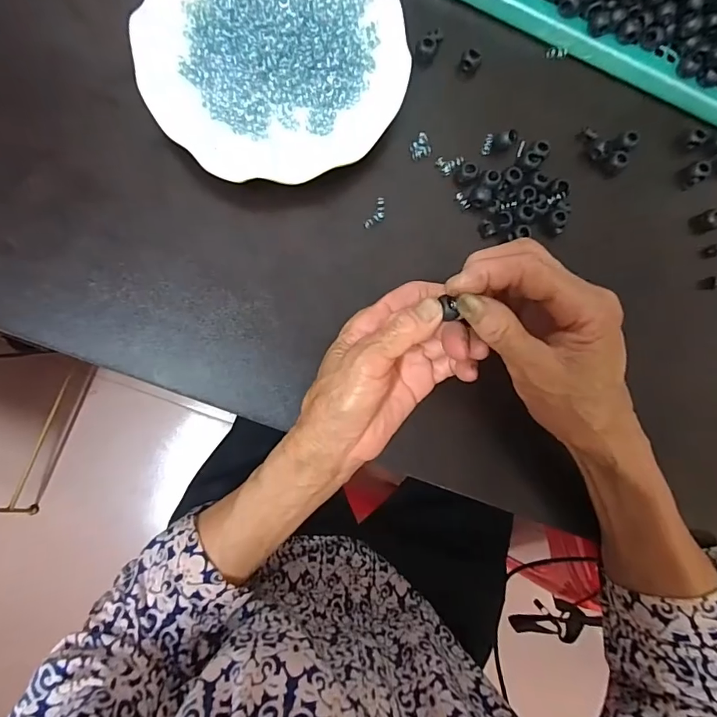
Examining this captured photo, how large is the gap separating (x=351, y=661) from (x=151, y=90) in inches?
16.17

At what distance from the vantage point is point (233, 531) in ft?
0.94

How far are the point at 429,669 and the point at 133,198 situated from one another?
383 mm

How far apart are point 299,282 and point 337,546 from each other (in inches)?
10.51

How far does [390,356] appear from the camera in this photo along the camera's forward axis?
25.4cm

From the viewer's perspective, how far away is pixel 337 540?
45.0cm

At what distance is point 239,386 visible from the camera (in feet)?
1.00

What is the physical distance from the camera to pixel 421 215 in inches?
13.03

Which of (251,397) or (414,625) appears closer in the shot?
(251,397)

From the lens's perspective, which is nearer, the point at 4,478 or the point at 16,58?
the point at 16,58

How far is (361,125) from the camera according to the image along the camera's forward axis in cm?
31.7

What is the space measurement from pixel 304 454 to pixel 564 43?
36.6 cm

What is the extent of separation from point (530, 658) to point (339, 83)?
82.3cm

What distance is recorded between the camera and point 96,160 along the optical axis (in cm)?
30.5

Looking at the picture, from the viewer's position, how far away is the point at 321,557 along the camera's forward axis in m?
0.42

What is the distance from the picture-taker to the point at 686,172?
36.0 cm

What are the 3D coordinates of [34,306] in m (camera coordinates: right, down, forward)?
(-0.218, -0.035, 0.287)

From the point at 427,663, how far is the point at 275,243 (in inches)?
12.43

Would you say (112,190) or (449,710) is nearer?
(449,710)

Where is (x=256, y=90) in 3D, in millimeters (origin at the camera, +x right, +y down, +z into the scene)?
(-74, -191, 312)

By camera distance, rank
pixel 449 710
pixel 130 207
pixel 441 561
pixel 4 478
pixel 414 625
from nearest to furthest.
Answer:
1. pixel 449 710
2. pixel 130 207
3. pixel 414 625
4. pixel 441 561
5. pixel 4 478

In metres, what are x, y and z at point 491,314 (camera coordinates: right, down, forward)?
(0.073, -0.024, 0.247)

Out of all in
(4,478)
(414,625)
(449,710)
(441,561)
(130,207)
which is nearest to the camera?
(449,710)
